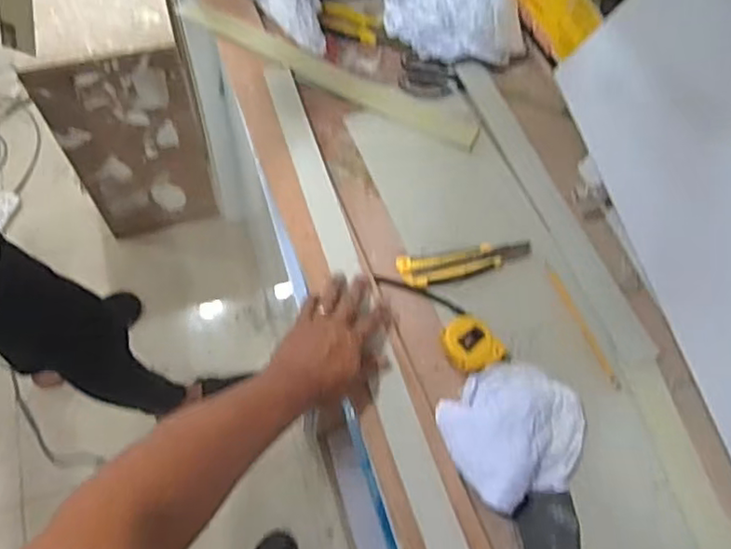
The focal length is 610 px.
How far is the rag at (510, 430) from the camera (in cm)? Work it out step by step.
Edge pixels: (499, 364), (559, 493)
Actual size parallel to the image plane ≈ 15.9 cm
Size in pixels = √((559 - 499)² + (493 - 364)²) = 142 px
Depth = focal length · actual size / size in pixels = 610 · 15.9 / 142 = 68.3 cm
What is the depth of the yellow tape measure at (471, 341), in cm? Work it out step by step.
Edge pixels: (454, 317), (499, 364)
Actual size parallel to the image plane ≈ 7.7 cm
Size in pixels = √((499 - 454)² + (364 - 317)²) = 65 px
Depth = focal length · actual size / size in pixels = 610 · 7.7 / 65 = 72.3 cm
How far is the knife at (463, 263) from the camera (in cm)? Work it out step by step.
Edge pixels: (397, 270), (531, 251)
Actual size parallel to the image plane ≈ 17.5 cm
Size in pixels = √((531 - 397)² + (270 - 251)²) = 135 px
Depth = focal length · actual size / size in pixels = 610 · 17.5 / 135 = 79.1 cm
